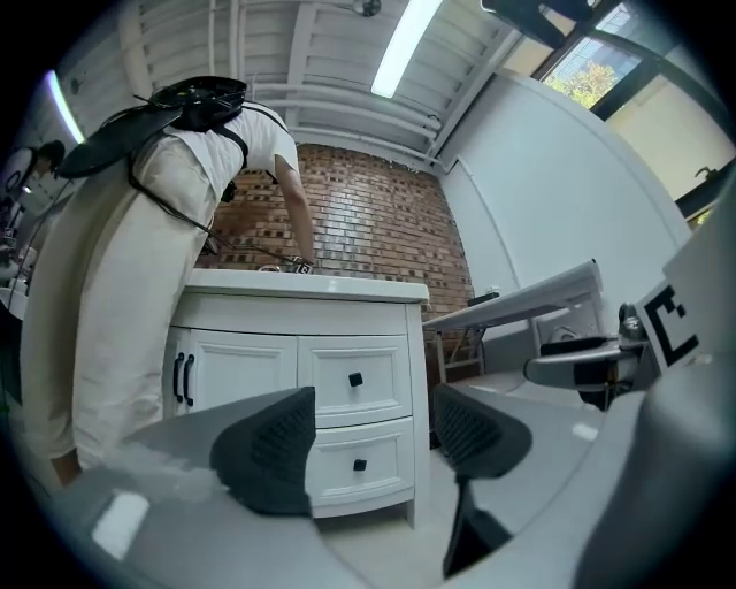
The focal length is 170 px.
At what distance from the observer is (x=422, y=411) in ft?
1.34

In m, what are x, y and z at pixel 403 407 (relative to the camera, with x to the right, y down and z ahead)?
(0.085, 0.291, 0.400)

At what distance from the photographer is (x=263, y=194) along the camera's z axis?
1035mm

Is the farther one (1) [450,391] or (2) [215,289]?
(2) [215,289]

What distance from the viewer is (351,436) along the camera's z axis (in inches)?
13.50

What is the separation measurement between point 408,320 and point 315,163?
1521 mm

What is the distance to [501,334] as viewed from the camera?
911mm

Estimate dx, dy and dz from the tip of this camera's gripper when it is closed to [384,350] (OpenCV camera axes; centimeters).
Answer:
(2.9, 8.9, 32.9)

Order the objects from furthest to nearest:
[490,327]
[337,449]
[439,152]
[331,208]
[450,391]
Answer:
1. [439,152]
2. [331,208]
3. [490,327]
4. [337,449]
5. [450,391]

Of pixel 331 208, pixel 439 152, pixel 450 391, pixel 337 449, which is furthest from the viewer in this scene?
pixel 439 152

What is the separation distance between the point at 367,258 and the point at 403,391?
80.4 centimetres

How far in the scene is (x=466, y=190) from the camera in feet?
4.26

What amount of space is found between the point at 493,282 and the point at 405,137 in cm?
196.6

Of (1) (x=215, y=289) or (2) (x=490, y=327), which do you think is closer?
(1) (x=215, y=289)

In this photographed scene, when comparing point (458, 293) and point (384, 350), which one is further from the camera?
point (458, 293)

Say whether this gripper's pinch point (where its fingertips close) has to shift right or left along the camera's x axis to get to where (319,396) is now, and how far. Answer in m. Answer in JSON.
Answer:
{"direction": "left", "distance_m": 0.127}

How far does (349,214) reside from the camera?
1129 millimetres

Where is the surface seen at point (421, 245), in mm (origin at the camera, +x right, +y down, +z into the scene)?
(376, -371, 1225)

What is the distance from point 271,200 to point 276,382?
1.21 m

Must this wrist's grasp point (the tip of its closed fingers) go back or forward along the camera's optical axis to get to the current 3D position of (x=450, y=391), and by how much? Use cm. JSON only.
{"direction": "back", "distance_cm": 3.4}

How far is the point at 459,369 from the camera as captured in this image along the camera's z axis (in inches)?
34.86

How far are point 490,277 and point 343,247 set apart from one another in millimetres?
1046

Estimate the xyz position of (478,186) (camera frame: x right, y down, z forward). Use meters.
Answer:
(0.916, -0.921, 1.184)

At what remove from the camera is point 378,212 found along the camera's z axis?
47.82 inches

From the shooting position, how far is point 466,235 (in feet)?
4.32

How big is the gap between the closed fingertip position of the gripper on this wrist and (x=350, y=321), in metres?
0.34

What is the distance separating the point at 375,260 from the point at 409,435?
90.5 centimetres
